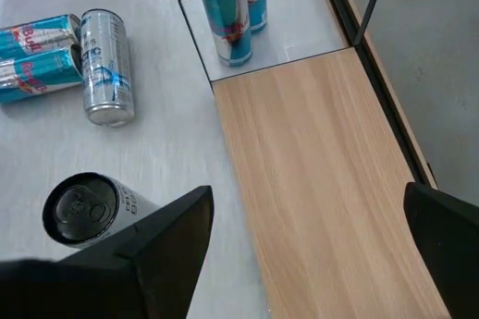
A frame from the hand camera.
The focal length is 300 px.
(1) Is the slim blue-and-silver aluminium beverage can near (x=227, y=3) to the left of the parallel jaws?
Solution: yes
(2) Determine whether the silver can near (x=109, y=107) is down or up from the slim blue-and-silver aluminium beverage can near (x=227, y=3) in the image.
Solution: down
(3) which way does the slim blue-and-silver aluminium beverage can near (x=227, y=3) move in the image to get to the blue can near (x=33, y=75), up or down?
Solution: down
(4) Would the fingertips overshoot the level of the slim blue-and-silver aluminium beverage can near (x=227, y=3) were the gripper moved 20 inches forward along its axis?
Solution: yes
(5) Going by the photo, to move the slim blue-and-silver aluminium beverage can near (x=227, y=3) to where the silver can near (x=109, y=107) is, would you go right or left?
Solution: left
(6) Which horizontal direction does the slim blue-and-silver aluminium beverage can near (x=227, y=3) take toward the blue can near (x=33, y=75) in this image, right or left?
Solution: left
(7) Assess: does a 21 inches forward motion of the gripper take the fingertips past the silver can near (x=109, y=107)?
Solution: yes
